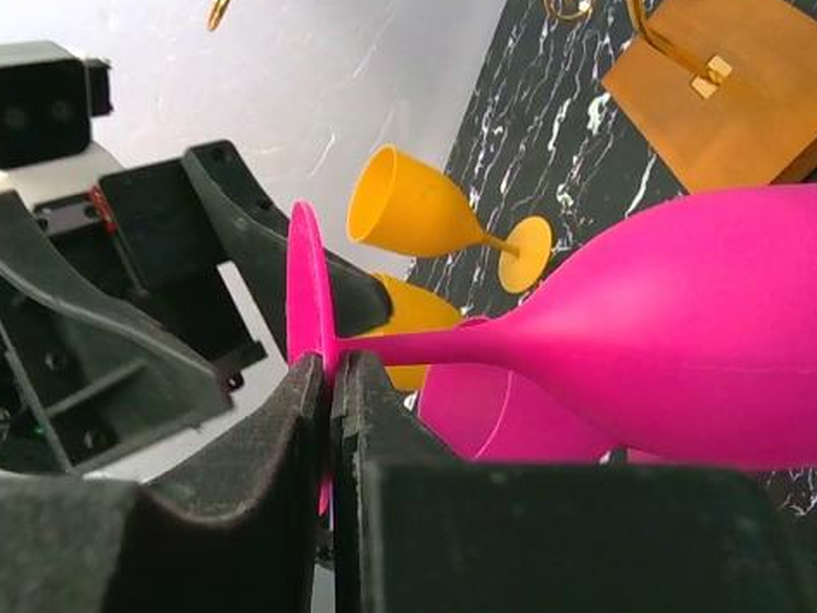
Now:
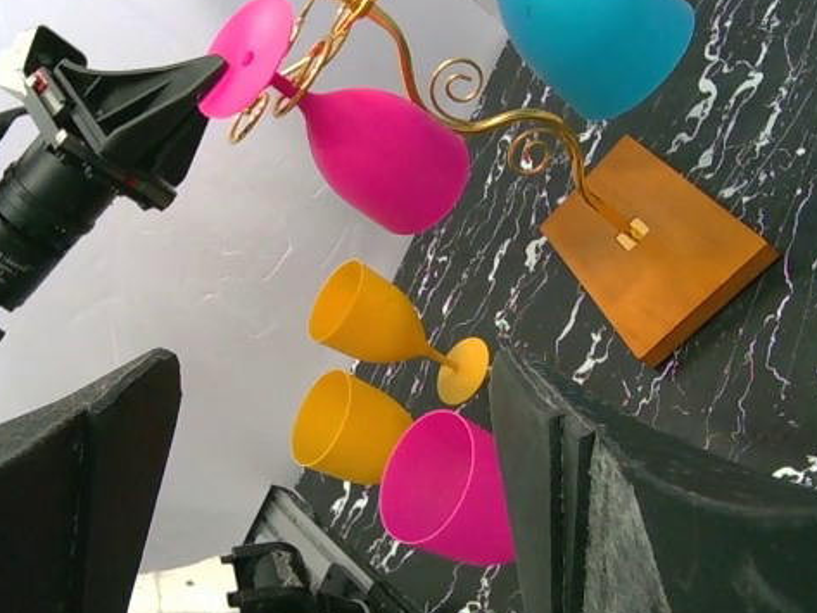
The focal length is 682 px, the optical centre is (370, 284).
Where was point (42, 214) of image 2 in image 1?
moved
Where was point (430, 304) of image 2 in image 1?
[488, 183]
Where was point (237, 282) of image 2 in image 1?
[281, 181]
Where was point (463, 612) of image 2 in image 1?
hidden
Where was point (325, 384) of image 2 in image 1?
hidden
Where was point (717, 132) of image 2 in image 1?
out of view
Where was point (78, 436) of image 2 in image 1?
on the gripper
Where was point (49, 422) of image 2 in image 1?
on the gripper
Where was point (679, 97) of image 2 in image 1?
out of view
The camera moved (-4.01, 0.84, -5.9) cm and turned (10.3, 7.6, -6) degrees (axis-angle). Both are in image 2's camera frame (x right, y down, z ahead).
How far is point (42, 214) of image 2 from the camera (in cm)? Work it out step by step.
Same point in image 1: it moved, so can't triangulate
Depth by eye ≈ 39.5 cm
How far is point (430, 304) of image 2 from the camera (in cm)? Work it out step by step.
Same point in image 1: (488, 183)
Lens distortion: small
With the camera's turn undone = (488, 183) rotated by (-10.3, -7.6, 6) degrees = (399, 315)
Parallax in x = 399 - 430 = -31 px
Pixels from centre = 399 - 370 = 29 px
Depth = (focal length · move right - pixels from centre · move ahead) / parallax = (682 · (-4.01) - 29 · (-5.9)) / (-31) = (-2734.82 - (-171.1)) / (-31) = -2563.72 / (-31) = 82.7 cm
